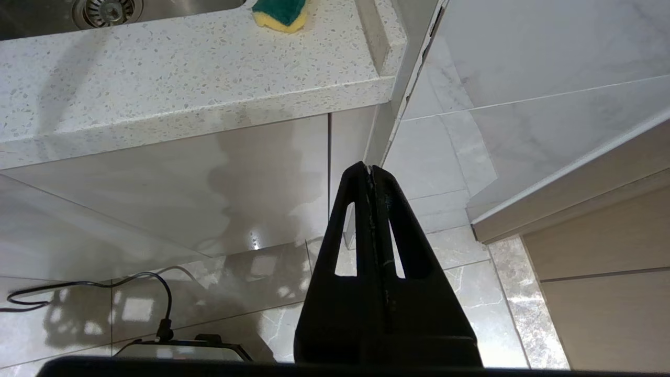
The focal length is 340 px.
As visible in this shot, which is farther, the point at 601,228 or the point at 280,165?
the point at 601,228

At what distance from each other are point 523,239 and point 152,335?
109.7cm

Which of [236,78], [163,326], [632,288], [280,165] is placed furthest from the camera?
[163,326]

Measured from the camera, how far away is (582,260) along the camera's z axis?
757 mm

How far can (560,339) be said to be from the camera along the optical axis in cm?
93.5

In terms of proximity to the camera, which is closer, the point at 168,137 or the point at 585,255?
the point at 168,137

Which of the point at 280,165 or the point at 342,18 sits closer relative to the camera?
the point at 342,18

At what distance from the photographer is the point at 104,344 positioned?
0.956m

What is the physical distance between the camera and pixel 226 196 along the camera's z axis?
51.8 cm

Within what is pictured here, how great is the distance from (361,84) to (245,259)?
0.828 meters

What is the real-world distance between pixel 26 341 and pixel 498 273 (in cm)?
137.5

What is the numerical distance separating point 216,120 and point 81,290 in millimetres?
1019

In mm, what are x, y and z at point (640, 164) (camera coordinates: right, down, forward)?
(452, -38, 492)

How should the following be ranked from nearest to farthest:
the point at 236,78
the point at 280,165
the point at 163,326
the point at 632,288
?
the point at 236,78 → the point at 280,165 → the point at 632,288 → the point at 163,326

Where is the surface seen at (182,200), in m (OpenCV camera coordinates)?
(-0.228, 0.016, 0.495)

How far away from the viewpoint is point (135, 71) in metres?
0.278

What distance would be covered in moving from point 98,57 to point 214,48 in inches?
3.91

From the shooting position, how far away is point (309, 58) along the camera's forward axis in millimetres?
281

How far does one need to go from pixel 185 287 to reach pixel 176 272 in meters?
0.052

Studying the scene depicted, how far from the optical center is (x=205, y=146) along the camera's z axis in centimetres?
35.7

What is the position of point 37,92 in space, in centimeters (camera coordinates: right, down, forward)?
(-24.5, -8.0, 27.2)

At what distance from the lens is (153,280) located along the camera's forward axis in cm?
98.1

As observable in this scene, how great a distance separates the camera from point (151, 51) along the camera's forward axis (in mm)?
284
